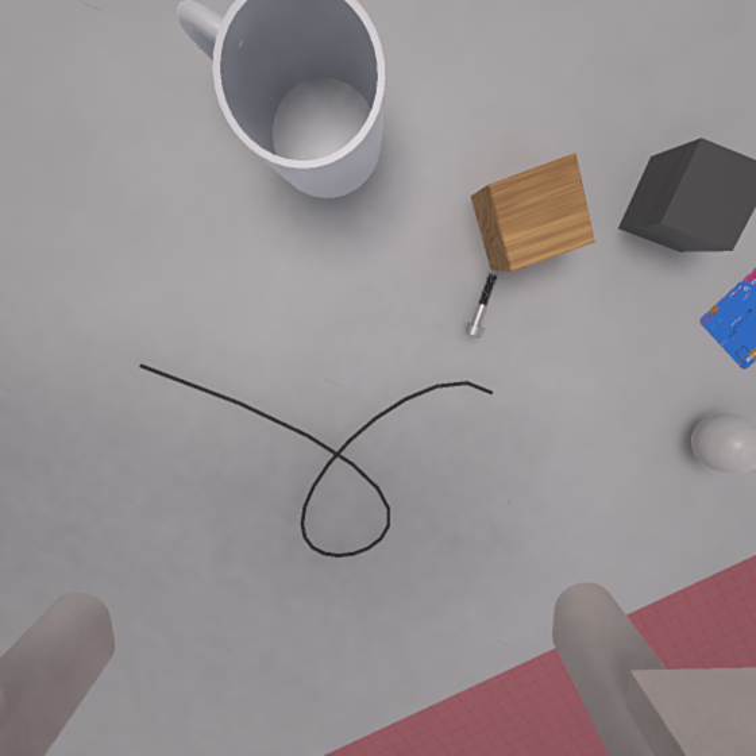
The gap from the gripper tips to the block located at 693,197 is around 0.286 m.
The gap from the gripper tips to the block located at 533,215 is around 0.230 m.
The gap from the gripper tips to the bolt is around 0.236 m.
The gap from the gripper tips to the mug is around 0.293 m.
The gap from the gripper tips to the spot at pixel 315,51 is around 0.269 m.
